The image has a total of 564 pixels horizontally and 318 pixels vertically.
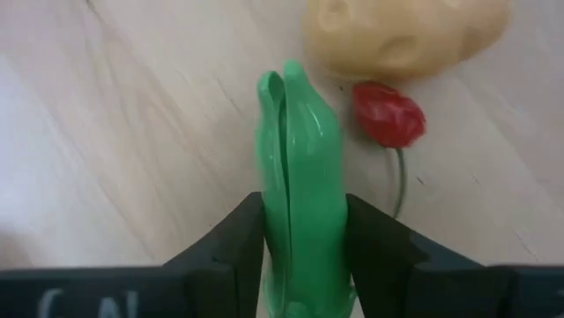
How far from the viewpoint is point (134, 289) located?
3.5 centimetres

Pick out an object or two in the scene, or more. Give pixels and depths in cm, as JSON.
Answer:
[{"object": "long green toy vegetable", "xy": [300, 140], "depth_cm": 8.6}]

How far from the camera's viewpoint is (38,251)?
0.429ft

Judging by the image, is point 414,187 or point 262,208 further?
point 414,187

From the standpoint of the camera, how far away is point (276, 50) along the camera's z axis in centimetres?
11.5

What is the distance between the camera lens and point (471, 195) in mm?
107

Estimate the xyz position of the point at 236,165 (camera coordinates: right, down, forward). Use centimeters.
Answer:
(-1.8, 0.4, 11.8)

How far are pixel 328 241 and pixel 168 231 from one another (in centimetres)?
7.2

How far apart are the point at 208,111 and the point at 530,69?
0.407 ft

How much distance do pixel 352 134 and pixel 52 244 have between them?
0.471 feet

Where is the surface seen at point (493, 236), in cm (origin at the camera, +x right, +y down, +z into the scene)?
(8.1, 3.0, 10.7)

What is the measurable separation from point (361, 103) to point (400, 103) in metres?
0.012

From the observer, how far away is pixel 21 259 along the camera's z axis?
0.433 feet

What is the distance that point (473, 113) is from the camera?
0.106m

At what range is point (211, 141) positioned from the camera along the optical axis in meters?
0.119

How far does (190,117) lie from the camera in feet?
0.393

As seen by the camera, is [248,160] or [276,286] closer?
[276,286]

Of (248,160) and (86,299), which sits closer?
(86,299)
